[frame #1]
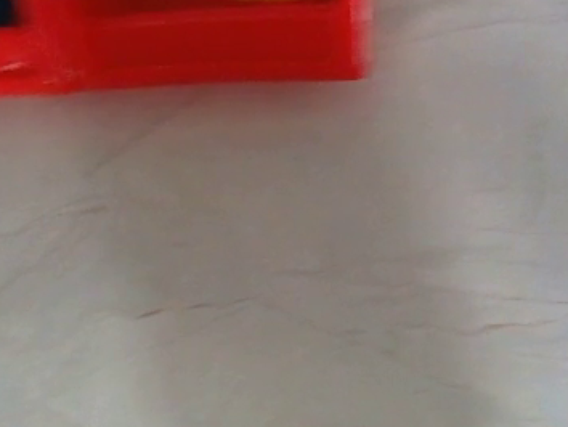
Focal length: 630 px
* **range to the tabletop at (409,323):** 24.9 cm
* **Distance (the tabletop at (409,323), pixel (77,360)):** 14.2 cm
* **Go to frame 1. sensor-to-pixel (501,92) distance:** 26.6 cm
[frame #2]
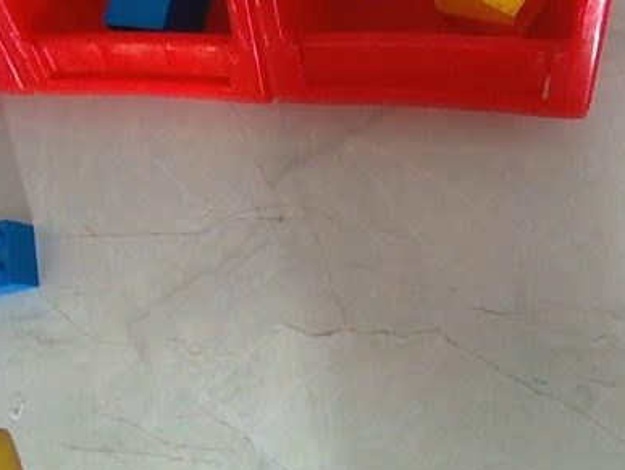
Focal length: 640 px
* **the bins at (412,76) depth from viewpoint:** 23.3 cm
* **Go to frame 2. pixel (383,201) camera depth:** 26.9 cm
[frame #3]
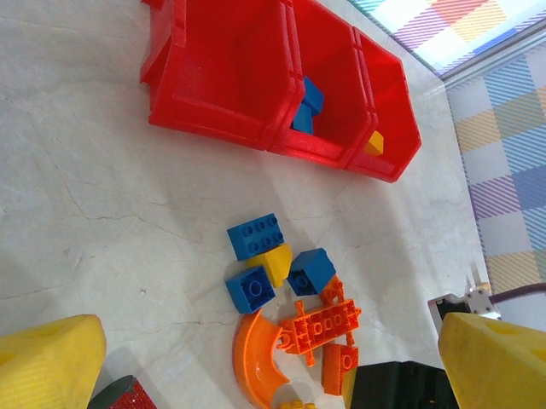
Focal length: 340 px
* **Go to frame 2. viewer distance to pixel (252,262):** 28.3 cm
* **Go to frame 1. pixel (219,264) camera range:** 26.8 cm
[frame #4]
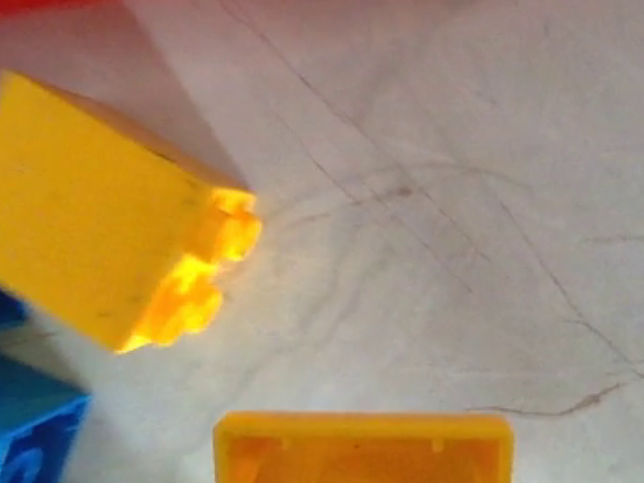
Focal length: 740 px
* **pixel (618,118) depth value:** 13.7 cm
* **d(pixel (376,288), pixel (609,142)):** 5.2 cm
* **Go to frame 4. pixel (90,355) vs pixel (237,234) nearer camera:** Pixel (237,234)
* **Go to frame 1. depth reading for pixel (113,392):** 26.2 cm
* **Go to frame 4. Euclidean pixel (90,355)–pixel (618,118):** 11.5 cm
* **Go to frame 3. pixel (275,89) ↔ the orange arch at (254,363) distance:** 25.1 cm
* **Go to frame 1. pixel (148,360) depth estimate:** 26.3 cm
